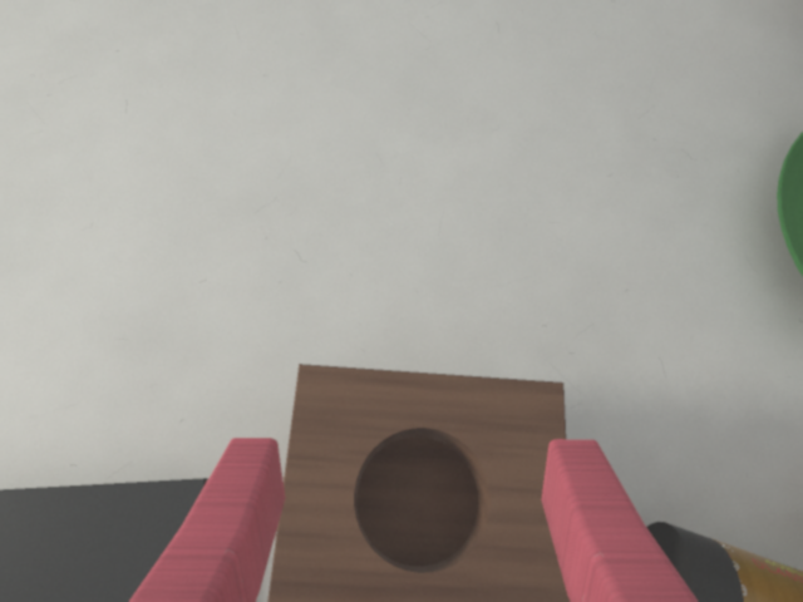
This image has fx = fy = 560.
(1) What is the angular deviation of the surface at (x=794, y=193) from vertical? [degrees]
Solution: 64
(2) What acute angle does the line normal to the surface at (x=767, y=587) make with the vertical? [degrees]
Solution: 38
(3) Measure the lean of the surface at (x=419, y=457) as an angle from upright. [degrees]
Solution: 90
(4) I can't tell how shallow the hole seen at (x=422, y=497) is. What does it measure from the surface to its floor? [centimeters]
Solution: 2
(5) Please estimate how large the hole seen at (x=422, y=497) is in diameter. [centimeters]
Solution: 4
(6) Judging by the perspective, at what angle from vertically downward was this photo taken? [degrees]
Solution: 21
